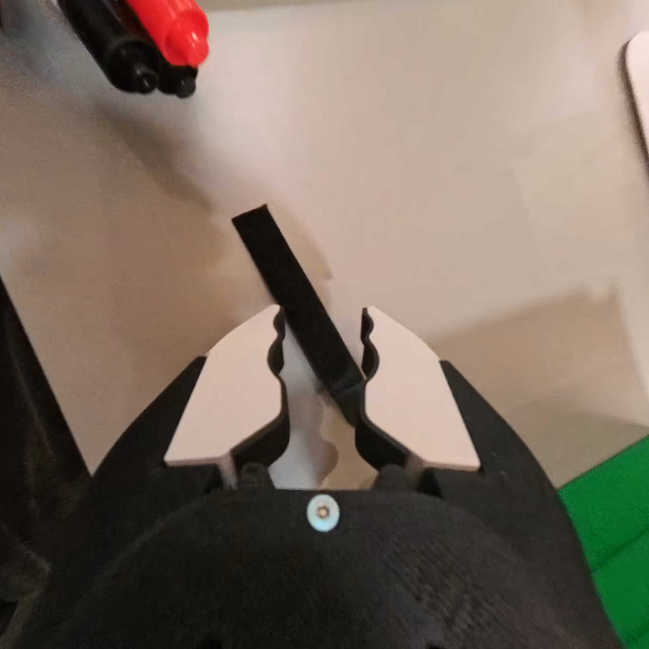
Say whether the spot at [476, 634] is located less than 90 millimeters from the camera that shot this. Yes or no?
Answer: yes
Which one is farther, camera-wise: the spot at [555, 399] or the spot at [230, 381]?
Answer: the spot at [555, 399]
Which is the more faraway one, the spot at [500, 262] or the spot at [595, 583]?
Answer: the spot at [500, 262]
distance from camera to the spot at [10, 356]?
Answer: approx. 164 millimeters
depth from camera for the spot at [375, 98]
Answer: approx. 176 millimeters
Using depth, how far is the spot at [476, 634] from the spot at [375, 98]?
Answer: approx. 234 millimeters
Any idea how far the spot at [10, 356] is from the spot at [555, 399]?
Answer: approx. 371 millimeters
